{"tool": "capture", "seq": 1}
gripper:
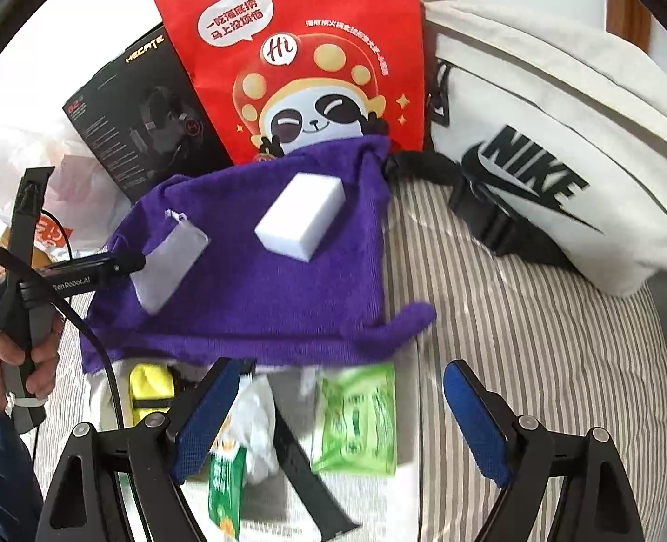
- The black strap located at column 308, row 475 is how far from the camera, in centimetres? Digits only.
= 16.2
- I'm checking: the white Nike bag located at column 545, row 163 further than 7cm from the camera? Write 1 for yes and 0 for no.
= 1
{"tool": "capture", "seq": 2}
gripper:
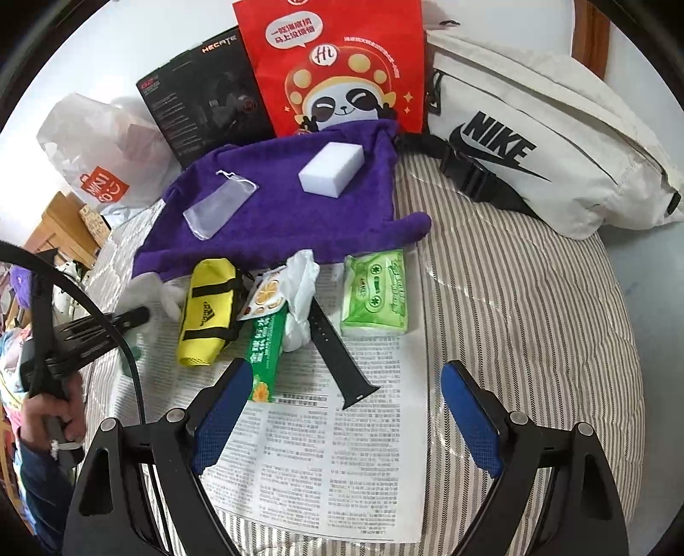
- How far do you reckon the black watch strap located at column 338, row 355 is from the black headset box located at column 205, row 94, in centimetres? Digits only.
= 41.5
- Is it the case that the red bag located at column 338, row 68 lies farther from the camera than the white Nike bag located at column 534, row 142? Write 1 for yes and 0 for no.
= 1
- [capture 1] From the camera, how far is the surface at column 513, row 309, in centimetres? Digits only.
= 19.6
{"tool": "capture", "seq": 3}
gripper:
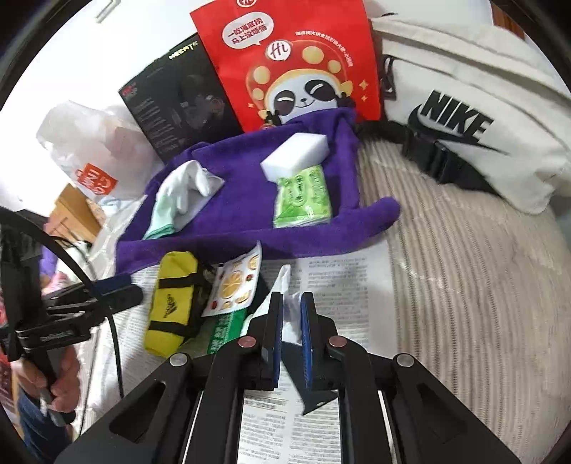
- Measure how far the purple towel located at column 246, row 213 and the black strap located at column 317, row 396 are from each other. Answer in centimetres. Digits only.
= 20.6
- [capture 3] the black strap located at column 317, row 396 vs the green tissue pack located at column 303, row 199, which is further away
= green tissue pack
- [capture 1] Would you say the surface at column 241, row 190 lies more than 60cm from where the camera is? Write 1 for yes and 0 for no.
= 0
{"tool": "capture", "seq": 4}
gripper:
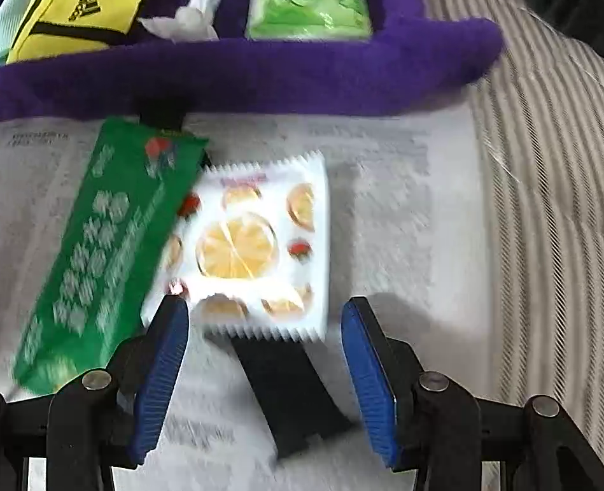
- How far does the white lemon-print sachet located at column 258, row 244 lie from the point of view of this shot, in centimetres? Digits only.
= 13.1
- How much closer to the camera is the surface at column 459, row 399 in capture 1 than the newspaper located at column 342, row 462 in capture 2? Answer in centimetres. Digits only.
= 8.0
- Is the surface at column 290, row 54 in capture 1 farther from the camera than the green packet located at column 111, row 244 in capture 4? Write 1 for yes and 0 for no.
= 1
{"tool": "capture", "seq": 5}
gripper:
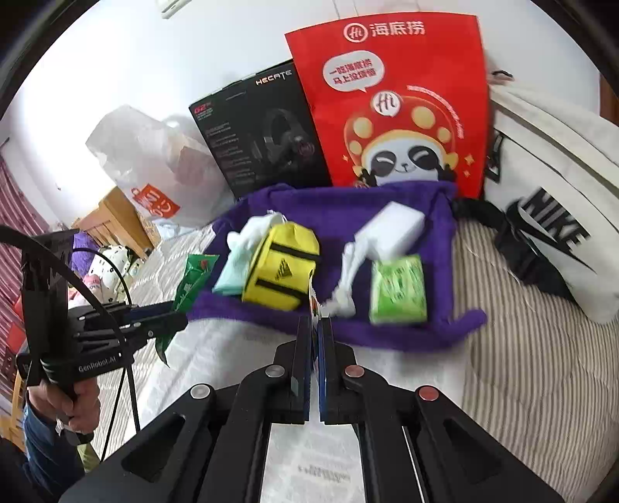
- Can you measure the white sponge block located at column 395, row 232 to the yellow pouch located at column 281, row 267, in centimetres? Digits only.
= 13.8
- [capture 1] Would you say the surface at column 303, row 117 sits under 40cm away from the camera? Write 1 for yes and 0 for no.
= 1
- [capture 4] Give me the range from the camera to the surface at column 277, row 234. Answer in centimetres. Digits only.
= 13.1
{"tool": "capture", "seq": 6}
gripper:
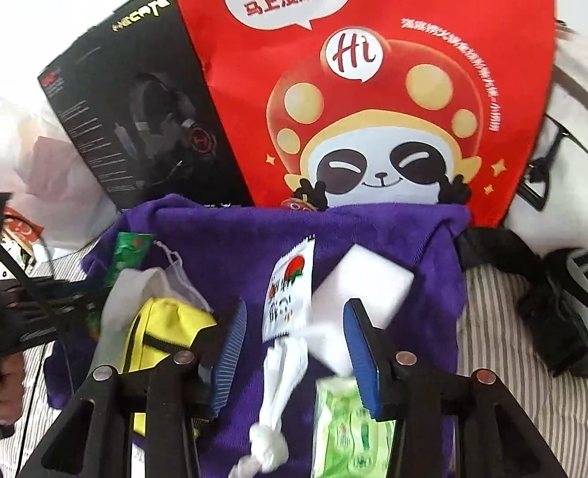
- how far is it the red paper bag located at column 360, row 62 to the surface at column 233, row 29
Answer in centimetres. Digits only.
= 8.0
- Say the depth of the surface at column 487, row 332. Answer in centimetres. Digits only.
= 16.6
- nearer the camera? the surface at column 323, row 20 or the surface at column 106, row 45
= surface at column 323, row 20
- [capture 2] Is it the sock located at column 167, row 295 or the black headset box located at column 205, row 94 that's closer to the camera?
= sock
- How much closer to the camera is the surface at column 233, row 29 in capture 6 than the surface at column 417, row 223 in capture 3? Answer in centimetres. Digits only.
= 5.9
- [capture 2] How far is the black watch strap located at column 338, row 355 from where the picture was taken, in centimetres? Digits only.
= 21.6
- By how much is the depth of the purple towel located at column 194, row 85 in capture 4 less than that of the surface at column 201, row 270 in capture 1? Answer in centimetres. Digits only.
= 12.6
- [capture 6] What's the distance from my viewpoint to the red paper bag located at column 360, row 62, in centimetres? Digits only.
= 13.1
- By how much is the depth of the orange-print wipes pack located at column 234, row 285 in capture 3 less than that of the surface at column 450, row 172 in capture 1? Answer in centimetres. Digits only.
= 8.6
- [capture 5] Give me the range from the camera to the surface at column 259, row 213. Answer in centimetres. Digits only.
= 40.1
